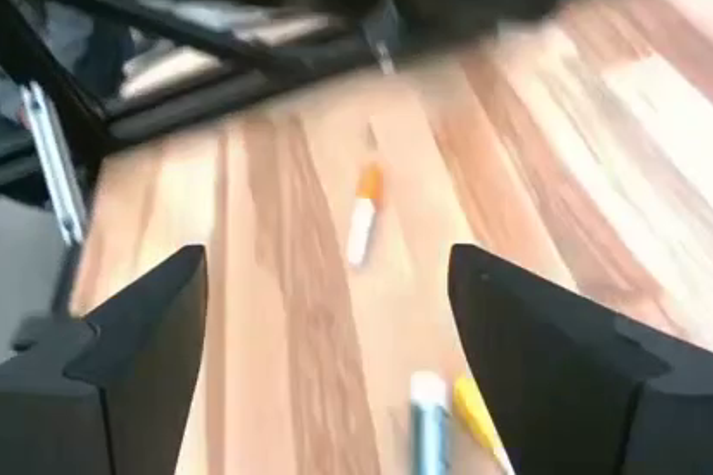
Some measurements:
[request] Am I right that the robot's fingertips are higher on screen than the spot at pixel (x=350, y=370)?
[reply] Yes.
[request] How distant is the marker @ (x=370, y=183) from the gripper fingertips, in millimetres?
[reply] About 318mm.
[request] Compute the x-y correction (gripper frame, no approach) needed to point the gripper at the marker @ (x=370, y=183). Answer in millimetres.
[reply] Right: 61mm and down: 104mm.
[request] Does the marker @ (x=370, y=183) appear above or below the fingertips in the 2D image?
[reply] Above.
